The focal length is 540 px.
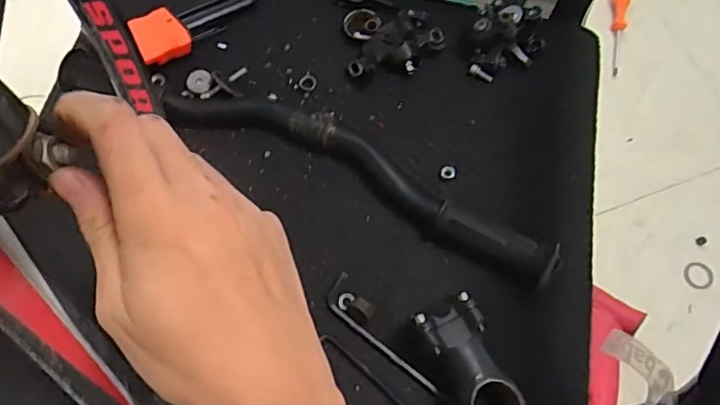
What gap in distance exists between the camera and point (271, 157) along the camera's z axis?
0.433 metres

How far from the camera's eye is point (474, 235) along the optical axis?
1.246 feet

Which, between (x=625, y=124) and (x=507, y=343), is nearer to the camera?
(x=507, y=343)

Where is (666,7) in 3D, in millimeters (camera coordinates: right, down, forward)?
(569, -363, 1000)

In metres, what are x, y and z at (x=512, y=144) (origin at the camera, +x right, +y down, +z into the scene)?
(0.122, -0.046, 0.431)

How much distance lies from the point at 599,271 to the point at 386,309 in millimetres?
666

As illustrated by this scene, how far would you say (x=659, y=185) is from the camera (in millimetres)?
858

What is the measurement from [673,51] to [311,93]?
0.801 metres

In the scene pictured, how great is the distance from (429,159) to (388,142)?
3.6 cm

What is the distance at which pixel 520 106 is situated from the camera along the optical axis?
444 mm

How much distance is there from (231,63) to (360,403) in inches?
11.57

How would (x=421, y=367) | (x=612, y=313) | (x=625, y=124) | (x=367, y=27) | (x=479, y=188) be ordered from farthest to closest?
(x=625, y=124), (x=612, y=313), (x=367, y=27), (x=479, y=188), (x=421, y=367)

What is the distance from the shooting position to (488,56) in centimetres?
44.5

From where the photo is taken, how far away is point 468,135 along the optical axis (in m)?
0.437

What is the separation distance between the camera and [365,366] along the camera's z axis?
370 millimetres

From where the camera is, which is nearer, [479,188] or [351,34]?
[479,188]

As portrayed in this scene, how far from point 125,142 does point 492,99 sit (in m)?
0.328

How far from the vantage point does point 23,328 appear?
0.831ft

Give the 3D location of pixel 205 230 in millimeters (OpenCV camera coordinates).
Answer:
(-59, 11, 204)

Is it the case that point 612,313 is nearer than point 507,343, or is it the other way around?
point 507,343

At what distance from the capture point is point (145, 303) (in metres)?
0.192

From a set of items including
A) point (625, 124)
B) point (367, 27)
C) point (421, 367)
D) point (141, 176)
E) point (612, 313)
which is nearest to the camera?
point (141, 176)
